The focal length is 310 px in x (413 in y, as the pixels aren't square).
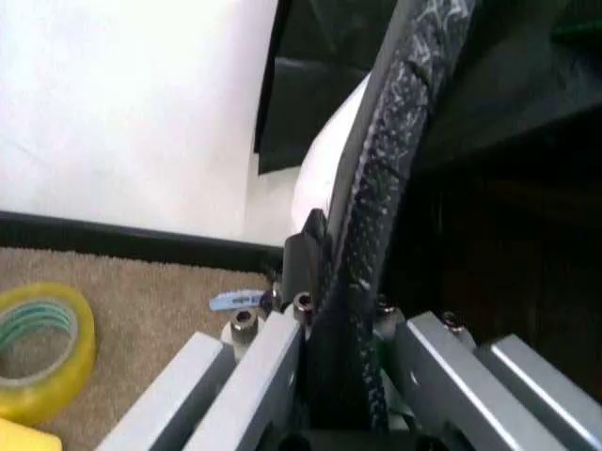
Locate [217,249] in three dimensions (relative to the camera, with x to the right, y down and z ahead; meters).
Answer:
(-0.142, 0.029, 0.525)

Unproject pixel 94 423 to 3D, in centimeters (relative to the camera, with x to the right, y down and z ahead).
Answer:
(-24.8, 17.7, 36.3)

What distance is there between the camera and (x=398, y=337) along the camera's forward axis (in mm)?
93

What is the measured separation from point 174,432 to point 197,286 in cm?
47.7

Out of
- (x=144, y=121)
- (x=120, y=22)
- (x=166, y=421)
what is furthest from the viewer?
(x=144, y=121)

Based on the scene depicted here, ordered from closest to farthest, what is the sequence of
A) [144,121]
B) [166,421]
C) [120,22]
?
[166,421]
[120,22]
[144,121]

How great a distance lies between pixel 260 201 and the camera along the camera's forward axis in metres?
0.50

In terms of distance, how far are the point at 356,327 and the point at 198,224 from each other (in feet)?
1.48

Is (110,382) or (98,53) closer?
(98,53)

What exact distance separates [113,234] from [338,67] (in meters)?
0.38

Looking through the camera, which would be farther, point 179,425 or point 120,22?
point 120,22

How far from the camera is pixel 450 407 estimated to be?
0.07m

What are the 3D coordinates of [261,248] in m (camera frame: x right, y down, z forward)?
(-0.069, 0.029, 0.551)

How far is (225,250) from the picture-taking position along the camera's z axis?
0.53 meters

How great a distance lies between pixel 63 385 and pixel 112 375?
59 mm

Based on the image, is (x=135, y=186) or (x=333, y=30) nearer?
(x=333, y=30)

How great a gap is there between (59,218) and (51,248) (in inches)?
1.78

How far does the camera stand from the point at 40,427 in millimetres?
339

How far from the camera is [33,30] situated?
30.4cm

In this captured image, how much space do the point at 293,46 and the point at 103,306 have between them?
1.248 ft

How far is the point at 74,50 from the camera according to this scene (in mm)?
321

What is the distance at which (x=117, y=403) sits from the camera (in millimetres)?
383

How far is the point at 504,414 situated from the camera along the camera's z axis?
6.2cm
